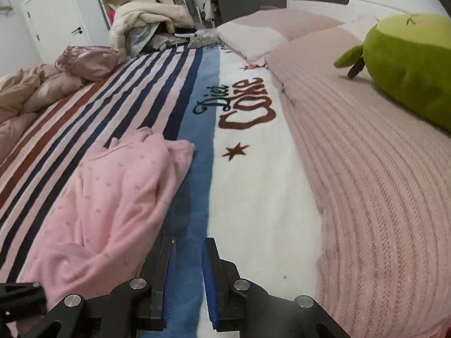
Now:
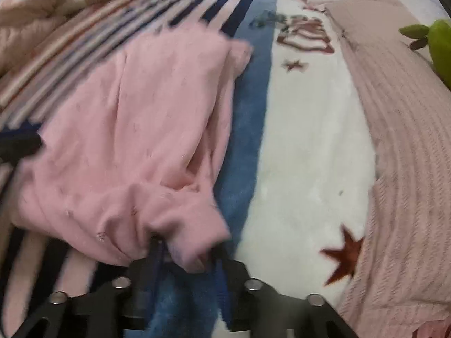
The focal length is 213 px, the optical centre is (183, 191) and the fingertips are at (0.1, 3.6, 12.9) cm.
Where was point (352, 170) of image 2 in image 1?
[296, 251]
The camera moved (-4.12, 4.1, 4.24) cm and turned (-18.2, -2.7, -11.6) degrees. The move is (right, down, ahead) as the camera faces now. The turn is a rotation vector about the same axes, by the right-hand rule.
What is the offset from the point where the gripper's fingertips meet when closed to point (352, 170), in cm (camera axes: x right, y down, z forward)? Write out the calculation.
Same point in image 1: (296, 251)
Lens distortion: too large to triangulate
Depth: about 14.4 cm
Right of the camera: about 15.1 cm
Down from the camera: about -1.9 cm
Offset = (right, down, depth) - fingertips = (15.1, -1.9, 14.4) - (0.1, 3.6, 12.9) = (15.0, -5.5, 1.5) cm
Between the fingers? no
